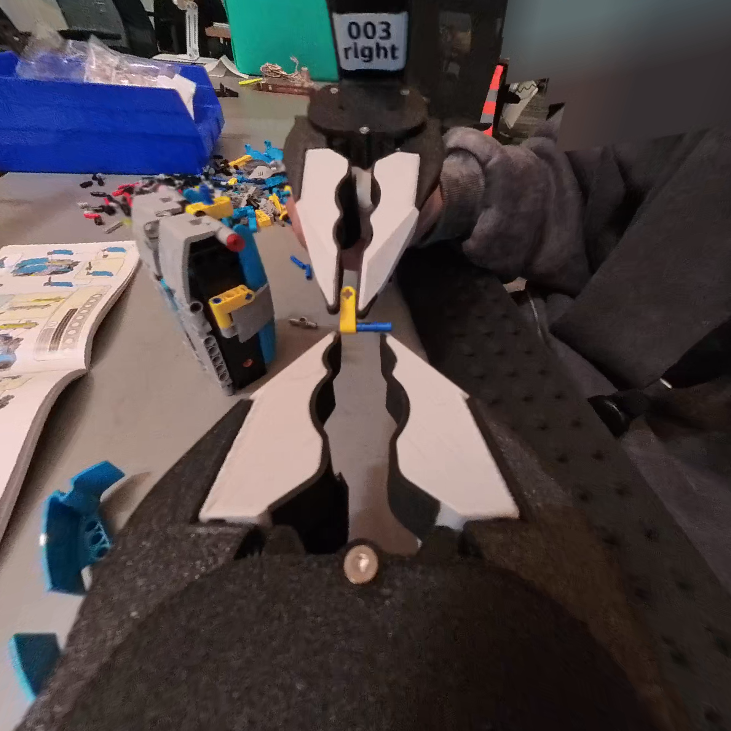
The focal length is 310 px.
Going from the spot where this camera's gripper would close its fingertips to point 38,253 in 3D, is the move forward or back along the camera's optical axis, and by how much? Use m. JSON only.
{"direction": "forward", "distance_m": 0.163}

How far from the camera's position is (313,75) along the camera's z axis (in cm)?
113.7

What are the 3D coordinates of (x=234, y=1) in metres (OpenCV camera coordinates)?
(-0.419, -1.165, 0.982)

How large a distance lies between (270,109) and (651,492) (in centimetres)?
108.4

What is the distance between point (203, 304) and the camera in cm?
16.6

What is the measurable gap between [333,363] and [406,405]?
0.129 ft

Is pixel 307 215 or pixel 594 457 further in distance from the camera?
pixel 594 457

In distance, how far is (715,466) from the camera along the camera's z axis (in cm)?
20.9

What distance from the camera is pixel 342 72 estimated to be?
18.9cm

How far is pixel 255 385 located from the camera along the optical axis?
0.23 meters

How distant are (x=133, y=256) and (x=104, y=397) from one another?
0.18 meters

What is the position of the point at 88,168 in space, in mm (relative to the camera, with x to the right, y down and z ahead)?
(-397, -282, 440)

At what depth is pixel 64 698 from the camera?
0.135ft

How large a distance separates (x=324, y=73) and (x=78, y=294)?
134.1 centimetres

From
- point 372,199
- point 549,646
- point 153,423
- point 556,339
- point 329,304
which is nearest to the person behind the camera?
point 549,646

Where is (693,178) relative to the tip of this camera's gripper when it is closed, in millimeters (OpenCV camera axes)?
(204, -102, 38)

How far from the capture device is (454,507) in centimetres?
6.4

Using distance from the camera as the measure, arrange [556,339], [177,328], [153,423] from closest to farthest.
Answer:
[153,423] → [177,328] → [556,339]

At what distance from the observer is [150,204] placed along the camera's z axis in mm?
162

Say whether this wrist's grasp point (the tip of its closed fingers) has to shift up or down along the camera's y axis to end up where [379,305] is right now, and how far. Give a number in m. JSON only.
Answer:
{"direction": "up", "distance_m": 0.044}

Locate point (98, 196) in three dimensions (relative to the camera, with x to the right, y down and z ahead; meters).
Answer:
(-0.357, -0.226, 0.409)

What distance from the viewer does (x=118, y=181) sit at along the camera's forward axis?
44.5 cm

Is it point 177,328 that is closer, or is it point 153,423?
point 153,423

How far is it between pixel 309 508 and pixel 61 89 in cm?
58.2

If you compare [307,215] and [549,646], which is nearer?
[549,646]

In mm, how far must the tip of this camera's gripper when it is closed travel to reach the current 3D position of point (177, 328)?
194

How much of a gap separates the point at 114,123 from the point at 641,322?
62.7 centimetres
